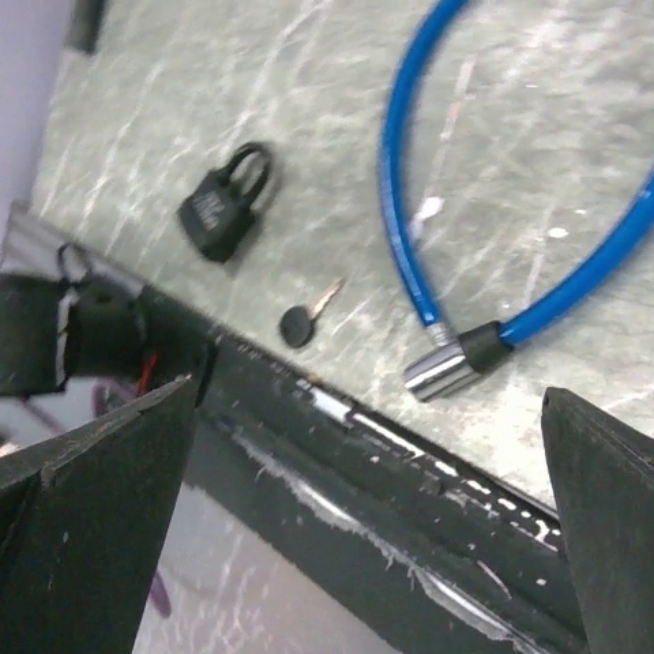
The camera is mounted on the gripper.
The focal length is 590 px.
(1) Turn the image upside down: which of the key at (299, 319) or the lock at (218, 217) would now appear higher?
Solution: The key
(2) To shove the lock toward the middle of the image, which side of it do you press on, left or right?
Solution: Left
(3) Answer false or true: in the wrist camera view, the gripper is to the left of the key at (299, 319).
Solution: False
